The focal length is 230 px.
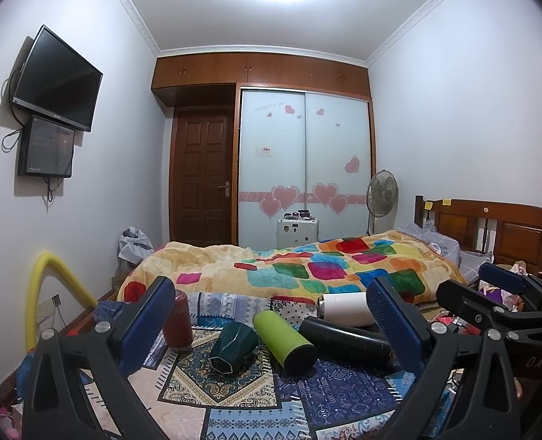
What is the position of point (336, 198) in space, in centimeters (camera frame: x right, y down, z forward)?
(69.4, -22.2, 236.4)

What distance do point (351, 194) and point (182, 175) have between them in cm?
208.0

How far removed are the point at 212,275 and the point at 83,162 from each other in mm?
1246

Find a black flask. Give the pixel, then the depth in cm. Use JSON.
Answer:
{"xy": [349, 340], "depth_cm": 34.8}

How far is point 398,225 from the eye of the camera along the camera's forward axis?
1.955 metres

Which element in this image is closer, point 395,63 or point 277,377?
point 277,377

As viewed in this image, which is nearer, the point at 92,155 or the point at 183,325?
the point at 183,325

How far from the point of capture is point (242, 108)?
2213 millimetres

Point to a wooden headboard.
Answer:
(496, 229)

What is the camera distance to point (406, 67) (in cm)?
150.7

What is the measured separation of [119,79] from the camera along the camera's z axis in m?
1.366

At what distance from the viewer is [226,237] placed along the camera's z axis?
9.530 ft

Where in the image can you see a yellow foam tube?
[34,289]

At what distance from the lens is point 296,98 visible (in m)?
2.236

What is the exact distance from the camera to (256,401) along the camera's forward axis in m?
0.263

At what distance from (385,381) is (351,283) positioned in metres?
0.598

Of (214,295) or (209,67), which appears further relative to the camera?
(209,67)

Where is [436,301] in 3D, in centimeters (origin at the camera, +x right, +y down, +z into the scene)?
(73.3, 37.3, 78.6)

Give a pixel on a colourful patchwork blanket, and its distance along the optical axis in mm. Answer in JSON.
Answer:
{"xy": [301, 267], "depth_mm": 965}

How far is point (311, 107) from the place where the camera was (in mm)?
2248

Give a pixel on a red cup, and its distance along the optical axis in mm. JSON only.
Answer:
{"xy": [177, 321], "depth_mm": 363}

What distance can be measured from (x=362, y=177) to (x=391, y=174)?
520mm

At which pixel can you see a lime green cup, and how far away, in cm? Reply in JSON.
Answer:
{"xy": [284, 341], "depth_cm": 35.1}
